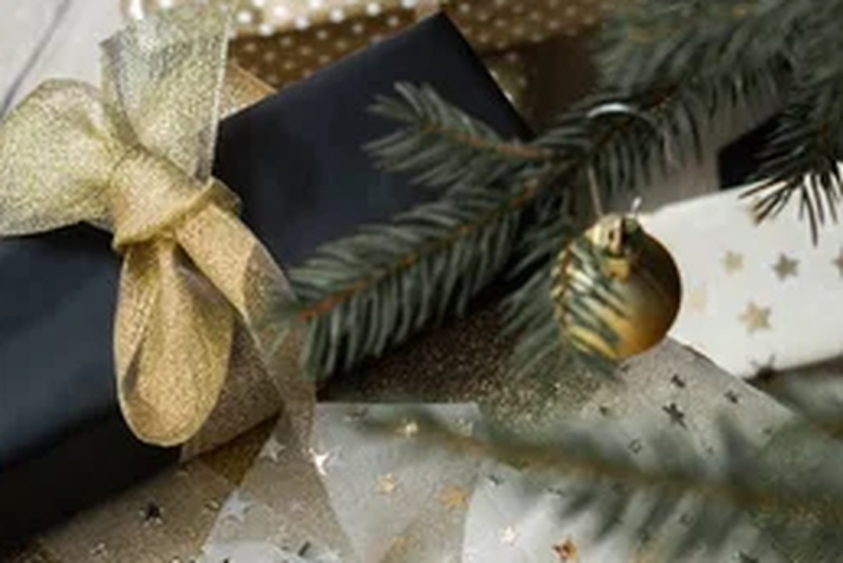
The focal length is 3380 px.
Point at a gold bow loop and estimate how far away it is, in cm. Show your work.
Pixel: (144, 209)
Edges: (105, 43), (193, 437)
Size in pixels = sqrt((193 - 105)^2 + (437 - 43)^2) = 404 px
Real size: about 13.0 cm
Depth = focal length * real size / size in pixels = 3380 * 13.0 / 404 = 108.8 cm
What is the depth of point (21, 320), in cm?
108.1
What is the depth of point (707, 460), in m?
0.719
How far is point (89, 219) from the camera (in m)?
1.095
